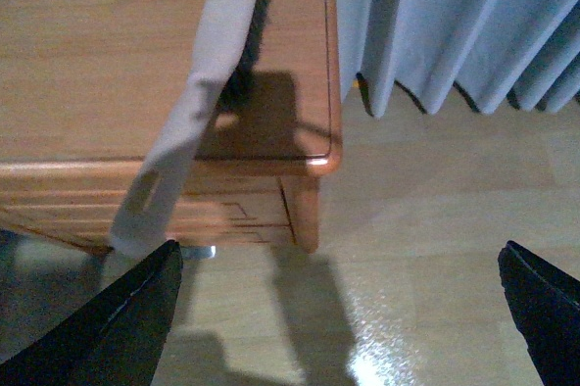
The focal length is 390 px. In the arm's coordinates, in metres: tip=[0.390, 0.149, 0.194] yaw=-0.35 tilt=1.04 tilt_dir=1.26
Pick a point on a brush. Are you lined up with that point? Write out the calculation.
Brush: at (228, 36)
Where the gripper would land if lowered vertically: (331, 369)
Offset right in the picture: about -0.069 m
Offset up in the picture: about 0.184 m
Picture right, in the arm's axes = (cos(yaw), sin(yaw)) = (cos(-0.35), sin(-0.35)) = (0.939, -0.343)
Picture up, in the arm's axes = (-sin(yaw), cos(yaw)) = (0.343, 0.939)
Move = offset right * picture right + offset up * picture up = -0.069 * (0.939, -0.343) + 0.184 * (0.343, 0.939) = (-0.002, 0.196) m
New position = tip + move = (0.390, 0.149) + (-0.002, 0.196) = (0.388, 0.345) m
Length of the move = sqrt((-0.002)^2 + 0.196^2) = 0.196 m
Lined up (within 0.02 m)? 0.196 >= 0.02, so no
